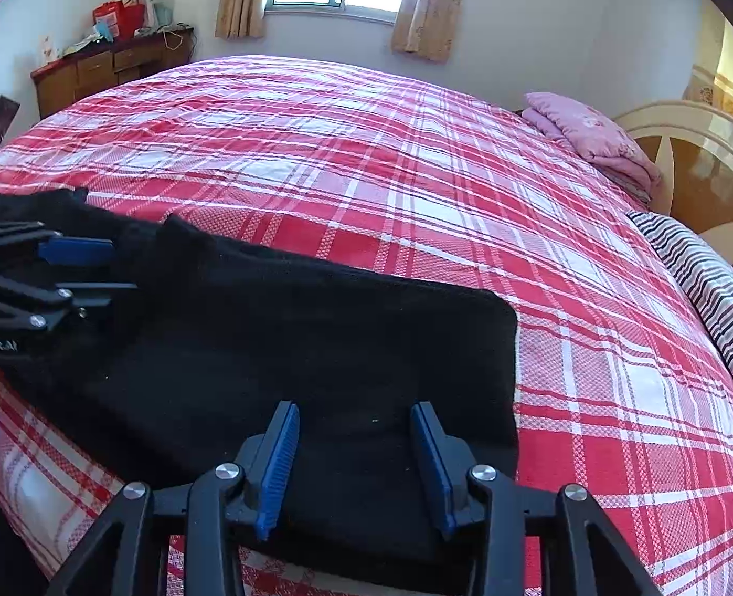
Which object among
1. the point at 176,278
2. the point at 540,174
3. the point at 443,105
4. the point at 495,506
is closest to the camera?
the point at 495,506

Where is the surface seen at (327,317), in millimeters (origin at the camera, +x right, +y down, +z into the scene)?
(-17, 9, 143)

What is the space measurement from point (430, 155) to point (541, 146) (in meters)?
0.53

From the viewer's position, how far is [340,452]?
0.347 feet

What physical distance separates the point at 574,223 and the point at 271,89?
0.63 metres

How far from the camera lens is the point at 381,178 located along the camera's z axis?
321 millimetres

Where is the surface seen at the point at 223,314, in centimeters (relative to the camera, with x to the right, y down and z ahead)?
(-6.7, 0.7, 14.0)

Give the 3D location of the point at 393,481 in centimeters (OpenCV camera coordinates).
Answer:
(1.0, 6.3, 9.9)

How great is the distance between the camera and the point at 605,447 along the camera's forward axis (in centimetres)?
11.9

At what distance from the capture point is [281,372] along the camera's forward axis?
127 millimetres

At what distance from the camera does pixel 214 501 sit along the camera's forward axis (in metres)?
0.06

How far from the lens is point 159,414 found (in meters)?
0.10

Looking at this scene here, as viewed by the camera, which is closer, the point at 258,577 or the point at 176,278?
the point at 258,577

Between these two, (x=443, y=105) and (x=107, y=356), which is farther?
(x=443, y=105)

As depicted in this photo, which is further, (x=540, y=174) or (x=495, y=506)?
(x=540, y=174)

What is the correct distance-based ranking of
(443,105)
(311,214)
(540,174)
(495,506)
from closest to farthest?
(495,506) → (311,214) → (540,174) → (443,105)

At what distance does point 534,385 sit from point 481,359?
1.70 inches

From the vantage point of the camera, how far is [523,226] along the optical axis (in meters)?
0.32

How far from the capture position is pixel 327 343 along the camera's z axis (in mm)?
136

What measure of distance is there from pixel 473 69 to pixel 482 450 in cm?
229.3

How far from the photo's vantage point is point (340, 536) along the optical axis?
8.0cm

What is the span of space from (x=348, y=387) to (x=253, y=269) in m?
0.08

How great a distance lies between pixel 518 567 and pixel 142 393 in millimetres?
143
